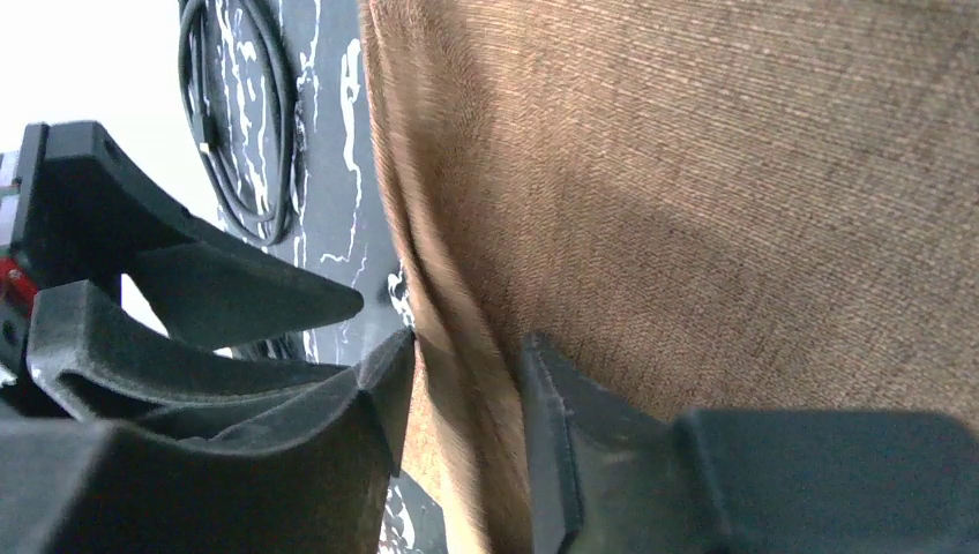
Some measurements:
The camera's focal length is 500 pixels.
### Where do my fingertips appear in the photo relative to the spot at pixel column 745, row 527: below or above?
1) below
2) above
2

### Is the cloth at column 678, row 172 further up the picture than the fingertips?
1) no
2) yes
2

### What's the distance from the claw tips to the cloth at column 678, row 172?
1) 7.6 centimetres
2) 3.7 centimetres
1

